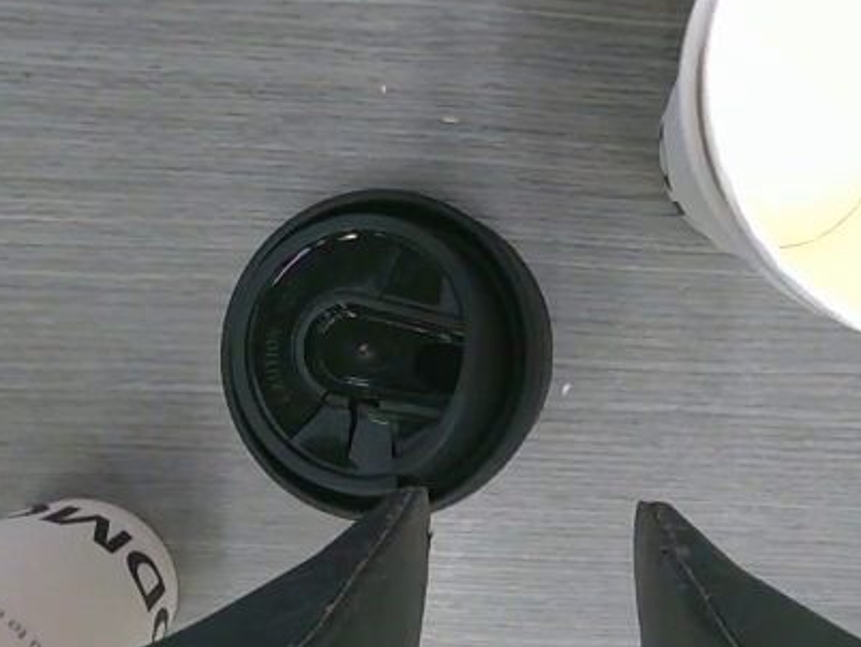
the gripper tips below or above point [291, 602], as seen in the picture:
above
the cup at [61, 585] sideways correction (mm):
left 122
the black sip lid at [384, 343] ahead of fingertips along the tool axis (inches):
3.0
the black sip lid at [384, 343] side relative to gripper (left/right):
left
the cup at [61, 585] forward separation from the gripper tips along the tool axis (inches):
0.9
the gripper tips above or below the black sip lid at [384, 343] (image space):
below
